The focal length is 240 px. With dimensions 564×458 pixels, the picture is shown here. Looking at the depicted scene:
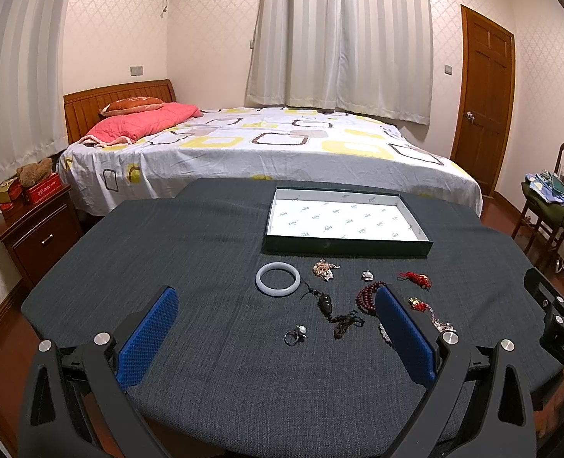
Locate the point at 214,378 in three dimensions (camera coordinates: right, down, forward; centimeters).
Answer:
(-7.6, 17.4, 22.8)

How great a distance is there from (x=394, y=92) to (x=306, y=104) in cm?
79.1

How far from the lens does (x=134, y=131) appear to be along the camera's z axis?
3.335ft

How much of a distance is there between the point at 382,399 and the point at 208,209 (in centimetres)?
50.8

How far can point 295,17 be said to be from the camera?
138.5 cm

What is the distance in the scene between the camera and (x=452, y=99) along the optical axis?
5.201 feet

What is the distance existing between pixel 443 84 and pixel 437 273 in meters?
2.199

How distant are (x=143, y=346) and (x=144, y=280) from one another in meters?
0.333

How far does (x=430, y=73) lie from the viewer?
1.471 meters

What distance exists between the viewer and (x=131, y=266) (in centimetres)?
37.1

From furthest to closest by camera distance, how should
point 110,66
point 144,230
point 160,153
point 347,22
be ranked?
point 347,22
point 110,66
point 160,153
point 144,230

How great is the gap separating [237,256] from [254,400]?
0.824 feet

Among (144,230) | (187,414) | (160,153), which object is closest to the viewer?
(187,414)

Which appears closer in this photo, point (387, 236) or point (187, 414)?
point (187, 414)

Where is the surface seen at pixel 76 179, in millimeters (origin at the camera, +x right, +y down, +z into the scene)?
(-1061, -247, 867)

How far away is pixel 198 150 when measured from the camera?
788 millimetres

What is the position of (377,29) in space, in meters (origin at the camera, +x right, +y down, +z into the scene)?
(0.822, -1.663, 1.350)

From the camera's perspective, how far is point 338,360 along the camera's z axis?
25.5 centimetres

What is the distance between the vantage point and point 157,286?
340 millimetres

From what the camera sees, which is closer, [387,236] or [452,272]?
[452,272]

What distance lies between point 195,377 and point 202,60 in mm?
2443

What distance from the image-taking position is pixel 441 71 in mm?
1459

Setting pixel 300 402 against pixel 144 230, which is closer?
pixel 300 402
